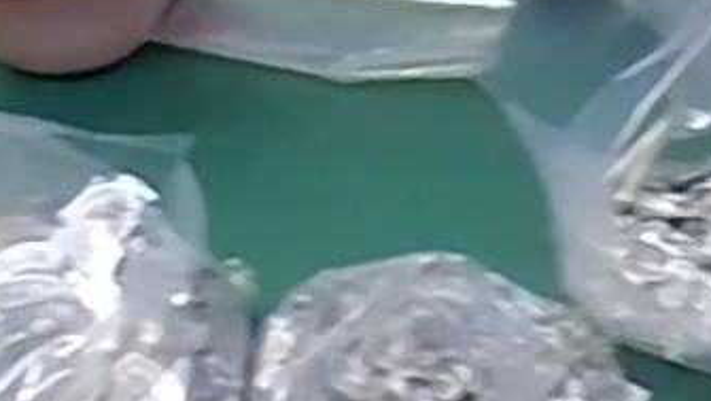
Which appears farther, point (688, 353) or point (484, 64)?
point (484, 64)

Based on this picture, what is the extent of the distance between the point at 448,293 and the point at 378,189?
171 millimetres

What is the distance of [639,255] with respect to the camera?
0.545 m

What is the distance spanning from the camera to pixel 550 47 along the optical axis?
669 mm

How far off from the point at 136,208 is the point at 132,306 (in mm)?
41

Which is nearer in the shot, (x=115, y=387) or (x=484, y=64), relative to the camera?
(x=115, y=387)

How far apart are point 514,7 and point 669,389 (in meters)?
0.286

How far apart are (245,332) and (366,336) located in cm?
6.1

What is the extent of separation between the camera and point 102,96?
0.703 metres

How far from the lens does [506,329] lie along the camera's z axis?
48.3cm

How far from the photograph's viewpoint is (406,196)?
636 mm

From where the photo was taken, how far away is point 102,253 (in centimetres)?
49.4

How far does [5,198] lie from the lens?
518mm

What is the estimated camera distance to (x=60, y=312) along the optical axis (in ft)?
1.550

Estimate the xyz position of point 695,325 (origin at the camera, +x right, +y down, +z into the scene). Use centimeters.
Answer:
(14.6, 5.4, 51.0)

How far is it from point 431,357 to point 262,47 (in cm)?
28.9

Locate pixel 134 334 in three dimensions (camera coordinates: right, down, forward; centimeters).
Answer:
(-8.6, 5.3, 48.5)

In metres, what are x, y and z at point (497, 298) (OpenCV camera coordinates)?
(0.059, 0.040, 0.498)

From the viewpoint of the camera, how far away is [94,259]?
1.618ft

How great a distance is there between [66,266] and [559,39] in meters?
0.314
